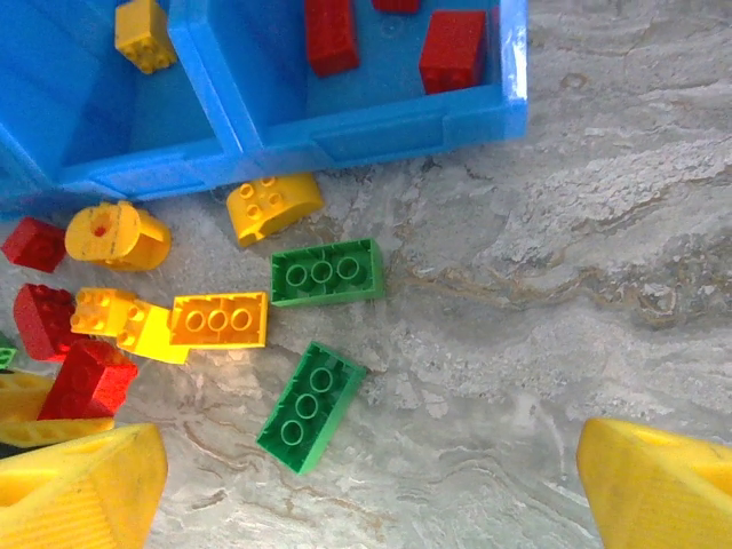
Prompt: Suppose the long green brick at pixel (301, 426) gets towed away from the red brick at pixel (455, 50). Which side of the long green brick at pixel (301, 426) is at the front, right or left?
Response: Left.

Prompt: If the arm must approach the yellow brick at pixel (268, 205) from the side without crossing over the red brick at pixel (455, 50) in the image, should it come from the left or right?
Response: Left.

